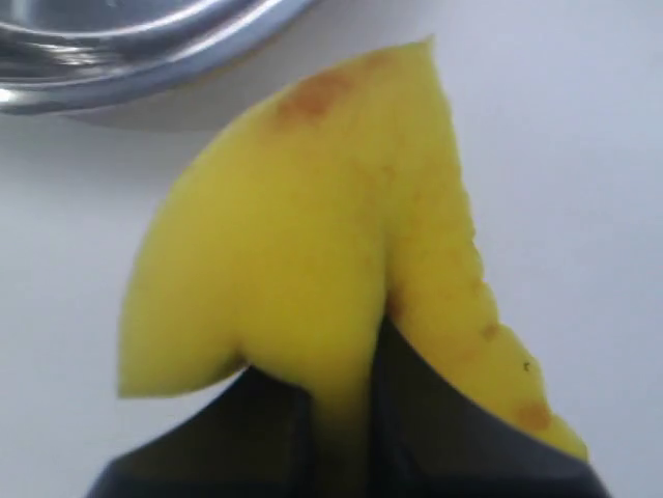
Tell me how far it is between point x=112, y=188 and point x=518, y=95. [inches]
5.9in.
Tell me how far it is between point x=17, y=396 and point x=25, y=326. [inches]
1.1in.
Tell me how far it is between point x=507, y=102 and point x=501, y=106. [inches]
0.1in.
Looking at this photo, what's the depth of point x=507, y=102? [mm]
186mm.
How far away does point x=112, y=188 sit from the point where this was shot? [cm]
18.2cm.
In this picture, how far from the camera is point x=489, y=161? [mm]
188mm.
